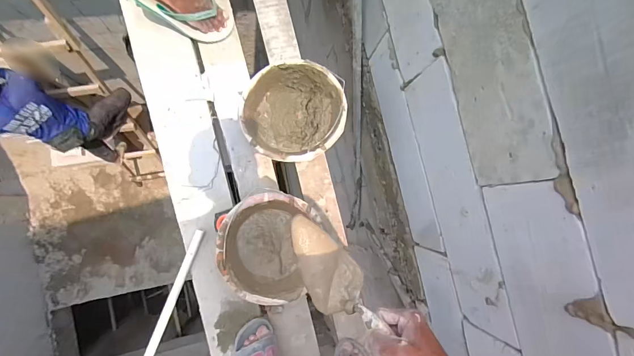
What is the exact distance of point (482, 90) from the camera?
598mm

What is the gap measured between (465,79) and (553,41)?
19.3 cm

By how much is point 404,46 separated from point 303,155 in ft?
1.202

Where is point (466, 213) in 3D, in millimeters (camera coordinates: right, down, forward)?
(318, 75, 723)

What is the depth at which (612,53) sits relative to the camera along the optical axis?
1.244 feet

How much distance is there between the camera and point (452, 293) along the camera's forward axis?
0.870 meters

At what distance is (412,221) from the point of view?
102.1cm

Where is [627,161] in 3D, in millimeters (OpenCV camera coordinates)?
(356, -19, 390)

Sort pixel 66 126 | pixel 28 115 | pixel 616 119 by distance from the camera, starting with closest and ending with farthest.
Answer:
pixel 616 119 < pixel 28 115 < pixel 66 126

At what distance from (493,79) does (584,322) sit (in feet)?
1.273

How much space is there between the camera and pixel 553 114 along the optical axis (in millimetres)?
468

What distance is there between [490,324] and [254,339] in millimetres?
577

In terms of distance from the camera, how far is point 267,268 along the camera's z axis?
872 millimetres

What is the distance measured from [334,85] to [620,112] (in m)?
0.576

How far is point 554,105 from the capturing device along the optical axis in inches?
18.28

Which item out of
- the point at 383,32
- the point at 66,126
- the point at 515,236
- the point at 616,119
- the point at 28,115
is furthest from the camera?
the point at 66,126

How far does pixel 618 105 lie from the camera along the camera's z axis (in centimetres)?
38.5

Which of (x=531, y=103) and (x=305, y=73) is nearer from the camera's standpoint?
(x=531, y=103)

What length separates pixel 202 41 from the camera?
3.086 feet

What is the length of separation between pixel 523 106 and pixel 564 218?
0.173 m

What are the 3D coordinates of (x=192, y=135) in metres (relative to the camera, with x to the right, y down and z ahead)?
(-0.339, -0.117, 0.928)

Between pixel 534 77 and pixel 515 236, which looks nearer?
pixel 534 77

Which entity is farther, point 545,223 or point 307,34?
point 307,34
